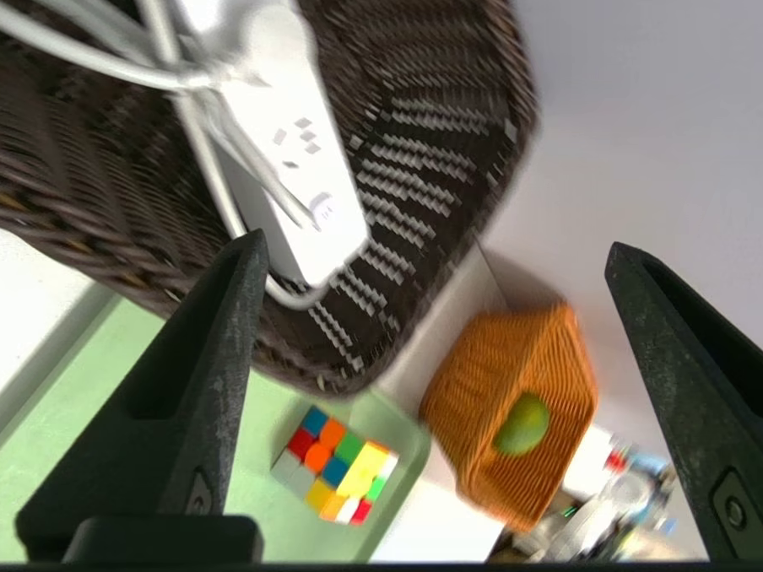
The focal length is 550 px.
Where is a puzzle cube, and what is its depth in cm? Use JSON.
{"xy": [333, 467], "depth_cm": 36.7}
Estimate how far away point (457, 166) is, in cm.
30.6
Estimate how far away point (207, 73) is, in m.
0.193
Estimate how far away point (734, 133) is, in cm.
24.7
